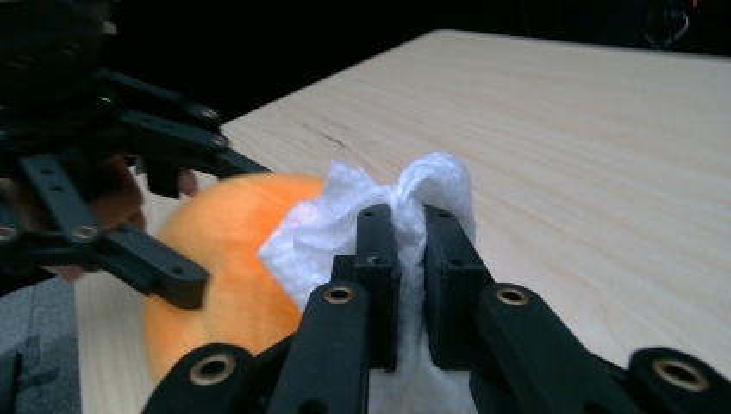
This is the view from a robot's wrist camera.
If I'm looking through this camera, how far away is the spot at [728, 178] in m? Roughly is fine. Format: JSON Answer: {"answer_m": 0.25}
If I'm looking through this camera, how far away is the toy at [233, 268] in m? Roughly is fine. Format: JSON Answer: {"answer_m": 0.12}
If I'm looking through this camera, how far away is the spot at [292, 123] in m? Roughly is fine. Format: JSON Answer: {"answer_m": 0.46}
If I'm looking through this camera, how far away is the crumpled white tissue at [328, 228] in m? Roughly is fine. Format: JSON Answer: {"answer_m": 0.10}
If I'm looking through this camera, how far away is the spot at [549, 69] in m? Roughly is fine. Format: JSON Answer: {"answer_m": 0.44}
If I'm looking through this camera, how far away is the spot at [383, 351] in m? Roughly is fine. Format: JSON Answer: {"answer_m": 0.08}
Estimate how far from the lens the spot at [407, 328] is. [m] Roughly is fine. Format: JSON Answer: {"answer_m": 0.08}
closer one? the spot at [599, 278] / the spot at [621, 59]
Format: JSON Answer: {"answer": "spot at [599, 278]"}
